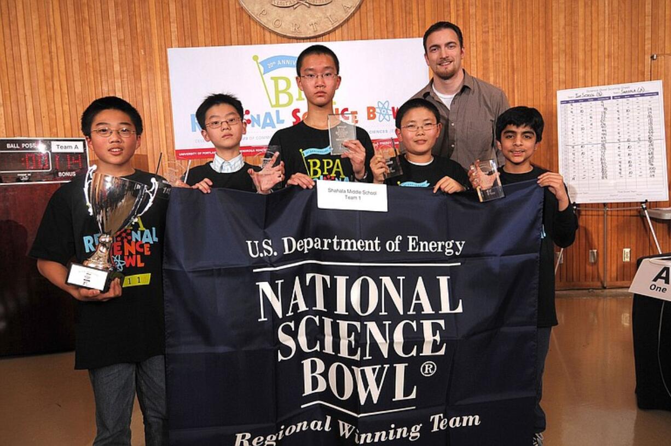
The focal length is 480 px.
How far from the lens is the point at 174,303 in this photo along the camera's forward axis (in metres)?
1.67

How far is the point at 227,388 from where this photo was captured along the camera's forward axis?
5.44 ft

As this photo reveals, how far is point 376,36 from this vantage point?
471cm

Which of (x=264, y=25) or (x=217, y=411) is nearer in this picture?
(x=217, y=411)

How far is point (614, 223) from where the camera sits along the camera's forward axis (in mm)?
4992

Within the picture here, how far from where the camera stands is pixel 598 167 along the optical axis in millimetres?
4613

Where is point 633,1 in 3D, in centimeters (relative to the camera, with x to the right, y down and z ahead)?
(297, -220, 483)

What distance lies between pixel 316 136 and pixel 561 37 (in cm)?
380

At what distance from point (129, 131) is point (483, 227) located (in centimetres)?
133

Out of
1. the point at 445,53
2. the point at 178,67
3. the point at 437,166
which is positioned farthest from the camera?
the point at 178,67

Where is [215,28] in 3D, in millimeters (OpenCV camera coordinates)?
(-1143, -1854, 4629)

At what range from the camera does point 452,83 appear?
280cm

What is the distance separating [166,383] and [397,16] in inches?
163

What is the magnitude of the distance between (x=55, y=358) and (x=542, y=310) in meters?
3.62

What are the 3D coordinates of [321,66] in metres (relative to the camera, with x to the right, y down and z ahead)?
(-0.06, -0.72, 2.22)

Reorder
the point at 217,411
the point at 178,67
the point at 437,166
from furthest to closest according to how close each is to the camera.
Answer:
the point at 178,67, the point at 437,166, the point at 217,411

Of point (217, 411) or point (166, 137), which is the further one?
point (166, 137)

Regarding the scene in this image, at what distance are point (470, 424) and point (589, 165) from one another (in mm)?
3708

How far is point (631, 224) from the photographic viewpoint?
196 inches

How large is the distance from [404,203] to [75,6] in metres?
4.24

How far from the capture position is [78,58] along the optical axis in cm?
450

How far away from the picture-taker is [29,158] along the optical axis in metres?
3.73

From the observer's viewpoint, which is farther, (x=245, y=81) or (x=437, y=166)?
(x=245, y=81)
